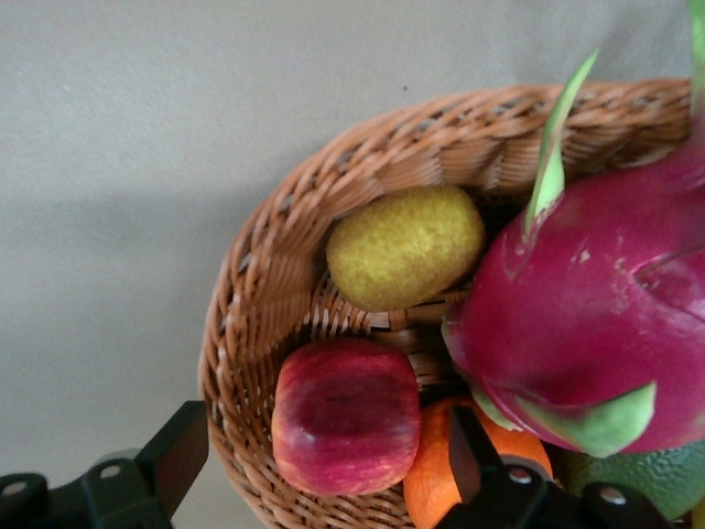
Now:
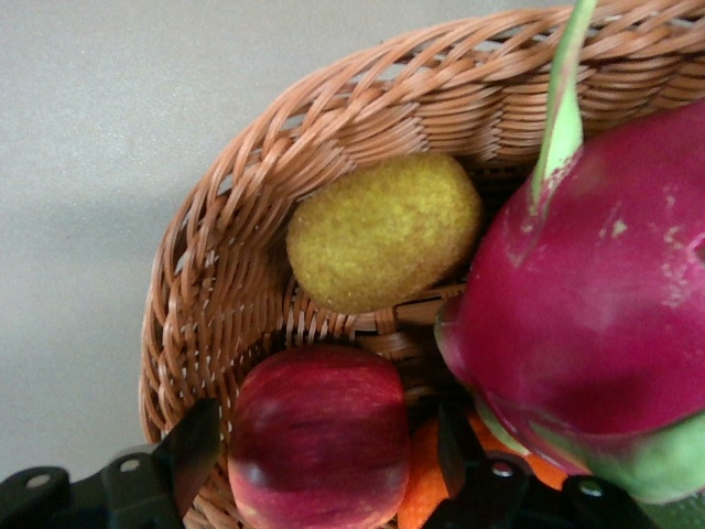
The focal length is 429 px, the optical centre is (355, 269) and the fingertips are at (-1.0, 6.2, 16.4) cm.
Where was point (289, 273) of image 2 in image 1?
[318, 277]
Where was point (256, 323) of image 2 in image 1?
[290, 317]
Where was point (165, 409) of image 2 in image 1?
[221, 384]
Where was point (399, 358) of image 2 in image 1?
[407, 351]
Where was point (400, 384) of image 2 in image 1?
[412, 370]
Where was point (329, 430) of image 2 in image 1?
[359, 403]
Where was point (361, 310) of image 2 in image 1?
[386, 309]
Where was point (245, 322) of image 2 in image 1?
[282, 316]
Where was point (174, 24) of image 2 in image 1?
[231, 63]
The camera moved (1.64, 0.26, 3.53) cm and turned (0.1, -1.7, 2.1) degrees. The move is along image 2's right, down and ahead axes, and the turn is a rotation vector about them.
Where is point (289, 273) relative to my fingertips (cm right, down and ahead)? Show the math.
Same point in image 1: (318, 277)
Lens distortion: small
Without the rotation = (318, 277) rotated by (-0.1, 1.7, -2.1) degrees = (331, 279)
Shift in x = 331 − 289 = 42 px
Pixels from centre = 331 − 355 = -24 px
Depth = (focal length × move right − pixels from centre × move ahead) / shift = (429 × 1.64 − (-24) × 3.53) / 42 = (703.56 − (-84.72)) / 42 = 788.28 / 42 = 18.8 cm
Right of the camera = (x − centre x) × depth / focal length = (289 − 355) × 18.8 / 429 = -2.9 cm
Down from the camera = (y − centre y) × depth / focal length = (273 − 269) × 18.8 / 429 = 0.2 cm
Offset = (right, down, depth) − fingertips = (-2.9, 0.2, 18.8) − (-1.0, 6.2, 16.4) = (-1.9, -6.0, 2.4) cm
Would the fingertips close on that exact spot? no
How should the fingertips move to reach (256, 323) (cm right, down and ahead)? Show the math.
Same point in image 1: (290, 317)
Lens distortion: small
Without the rotation = (290, 317) rotated by (-0.1, 1.7, -2.1) degrees = (305, 320)
Shift in x = 305 − 256 = 49 px
Pixels from centre = 305 − 355 = -50 px
Depth = (focal length × move right − pixels from centre × move ahead) / shift = (429 × 1.64 − (-50) × 3.53) / 49 = (703.56 − (-176.5)) / 49 = 880.06 / 49 = 18.0 cm
Right of the camera = (x − centre x) × depth / focal length = (256 − 355) × 18.0 / 429 = -4.2 cm
Down from the camera = (y − centre y) × depth / focal length = (323 − 269) × 18.0 / 429 = 2.3 cm
Offset = (right, down, depth) − fingertips = (-4.2, 2.3, 18.0) − (-1.0, 6.2, 16.4) = (-3.2, -3.9, 1.6) cm
Would the fingertips close on that exact spot? no
